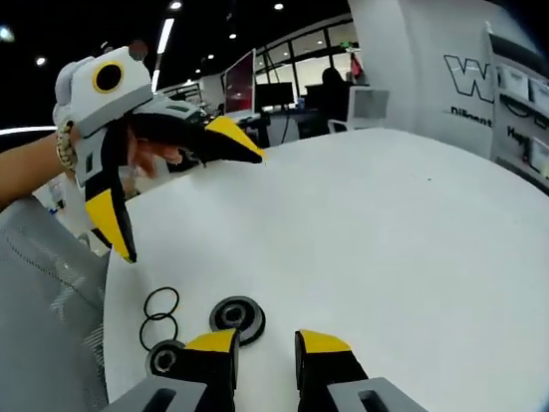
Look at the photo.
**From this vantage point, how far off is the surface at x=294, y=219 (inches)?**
~11.0 inches

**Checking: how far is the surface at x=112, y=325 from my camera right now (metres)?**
~0.145 metres

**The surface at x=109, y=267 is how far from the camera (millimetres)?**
~229 millimetres

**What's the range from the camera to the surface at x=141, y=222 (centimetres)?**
~33.5 centimetres

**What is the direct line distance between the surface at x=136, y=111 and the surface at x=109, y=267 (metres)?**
~0.229 metres

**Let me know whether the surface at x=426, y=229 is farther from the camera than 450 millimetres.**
No

